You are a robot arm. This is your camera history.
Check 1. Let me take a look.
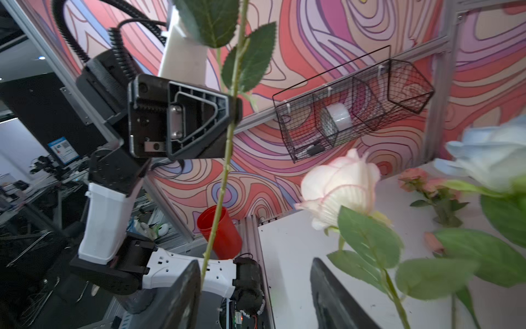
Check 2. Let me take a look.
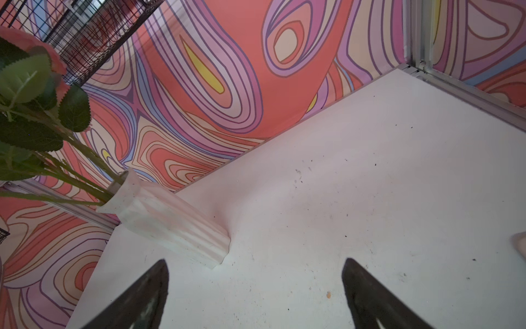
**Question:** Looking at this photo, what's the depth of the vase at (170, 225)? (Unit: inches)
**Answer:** 11.8 inches

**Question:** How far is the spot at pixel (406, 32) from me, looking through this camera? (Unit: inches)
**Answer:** 16.5 inches

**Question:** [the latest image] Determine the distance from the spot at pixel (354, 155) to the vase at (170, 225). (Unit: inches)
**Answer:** 14.1 inches

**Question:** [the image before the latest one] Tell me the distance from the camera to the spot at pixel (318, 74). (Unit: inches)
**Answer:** 21.8 inches

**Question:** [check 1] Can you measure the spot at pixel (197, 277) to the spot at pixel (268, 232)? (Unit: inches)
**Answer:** 25.1 inches

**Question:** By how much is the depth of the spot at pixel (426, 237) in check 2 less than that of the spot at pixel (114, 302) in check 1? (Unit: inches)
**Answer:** 16.4 inches

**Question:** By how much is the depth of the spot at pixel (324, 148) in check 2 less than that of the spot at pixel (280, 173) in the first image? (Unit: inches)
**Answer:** 11.6 inches

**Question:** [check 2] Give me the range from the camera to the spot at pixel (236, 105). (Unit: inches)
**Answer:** 20.7 inches

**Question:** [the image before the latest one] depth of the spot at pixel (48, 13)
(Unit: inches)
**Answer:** 17.1 inches

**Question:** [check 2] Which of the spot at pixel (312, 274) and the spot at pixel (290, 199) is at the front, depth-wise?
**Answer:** the spot at pixel (312, 274)

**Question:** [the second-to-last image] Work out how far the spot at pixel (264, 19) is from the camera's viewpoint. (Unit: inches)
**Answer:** 19.0 inches

